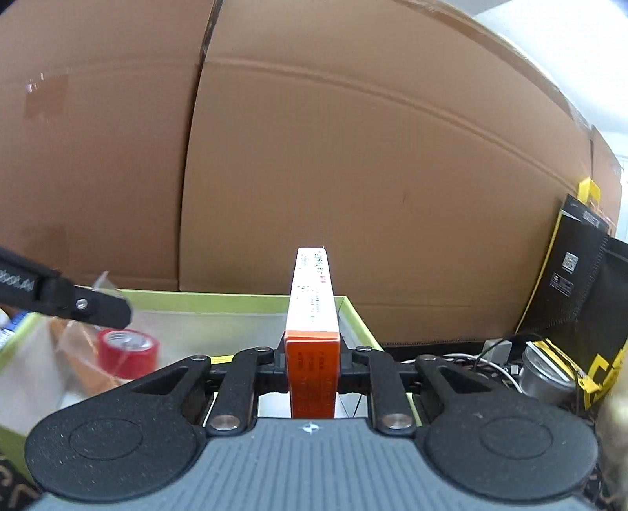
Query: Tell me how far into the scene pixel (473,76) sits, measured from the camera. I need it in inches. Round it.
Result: 10 in
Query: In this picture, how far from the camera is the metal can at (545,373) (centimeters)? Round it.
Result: 25 cm
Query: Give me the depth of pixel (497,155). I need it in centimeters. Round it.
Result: 29 cm
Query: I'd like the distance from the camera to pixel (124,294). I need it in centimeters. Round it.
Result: 22 cm
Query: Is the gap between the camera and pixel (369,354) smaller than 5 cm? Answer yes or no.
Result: no
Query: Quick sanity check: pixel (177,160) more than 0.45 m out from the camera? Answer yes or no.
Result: no
